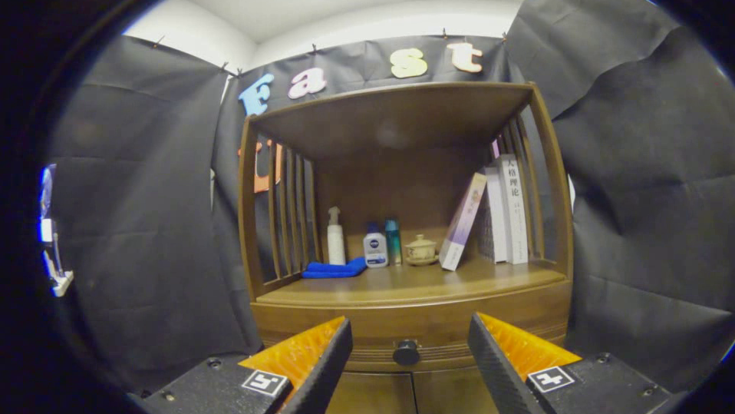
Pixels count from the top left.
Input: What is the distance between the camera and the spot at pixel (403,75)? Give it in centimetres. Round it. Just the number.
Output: 115
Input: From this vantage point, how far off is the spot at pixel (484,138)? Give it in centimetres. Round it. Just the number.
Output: 60
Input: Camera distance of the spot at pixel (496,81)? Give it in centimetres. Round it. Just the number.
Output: 102
